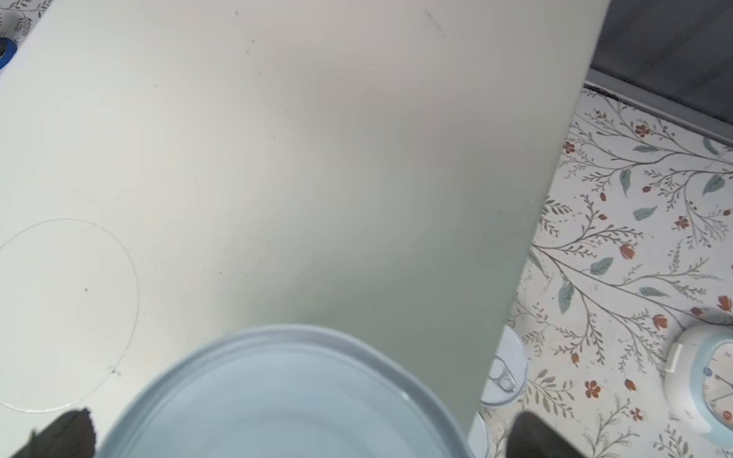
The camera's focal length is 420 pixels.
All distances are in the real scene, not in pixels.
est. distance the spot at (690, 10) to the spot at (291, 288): 0.557 m
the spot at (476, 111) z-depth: 0.163 m
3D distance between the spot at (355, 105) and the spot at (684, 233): 0.535 m
